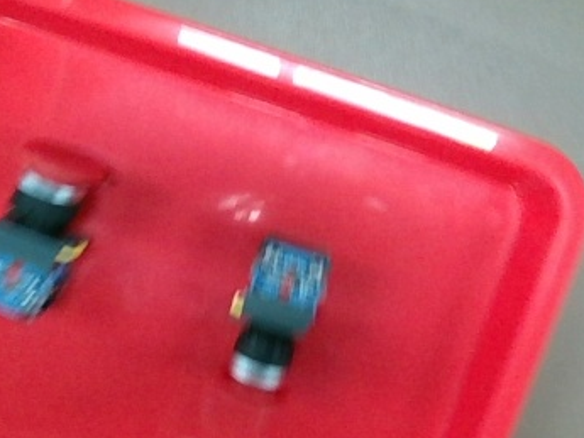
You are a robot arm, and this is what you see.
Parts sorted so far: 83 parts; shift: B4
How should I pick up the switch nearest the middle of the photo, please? Grip it gently by its body
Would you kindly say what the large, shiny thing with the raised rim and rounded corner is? A red plastic tray
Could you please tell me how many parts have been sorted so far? 83 parts
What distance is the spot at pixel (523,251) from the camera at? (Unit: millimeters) approx. 318 mm
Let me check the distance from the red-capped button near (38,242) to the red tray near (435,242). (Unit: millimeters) approx. 187 mm
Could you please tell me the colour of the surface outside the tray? Grey
